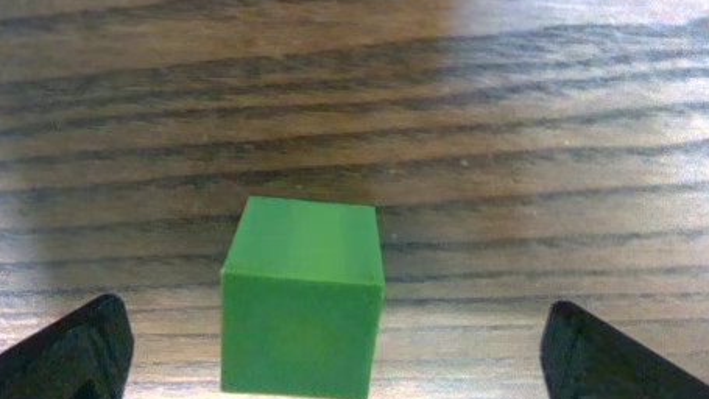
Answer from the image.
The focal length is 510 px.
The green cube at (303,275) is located 0.027m from the end effector's fingertips.
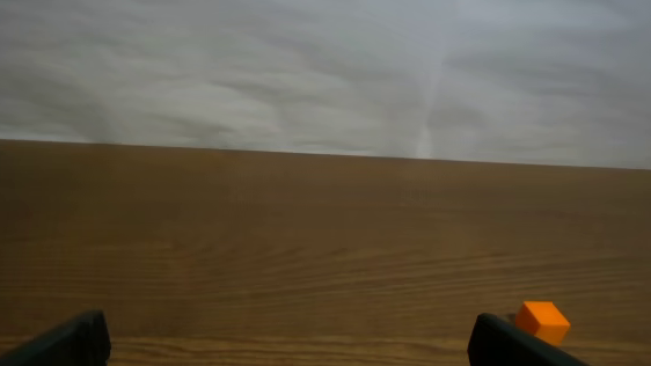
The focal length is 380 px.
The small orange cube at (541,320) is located 0.308m from the end effector's fingertips.
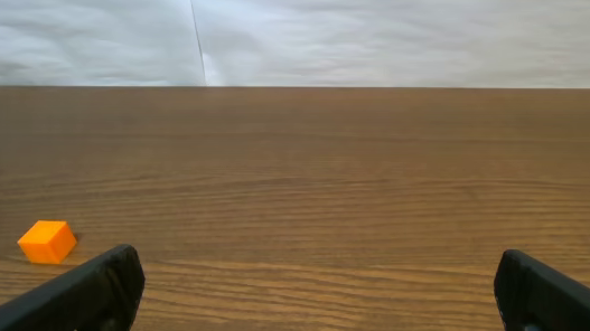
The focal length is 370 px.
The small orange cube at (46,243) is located 0.310m from the end effector's fingertips.
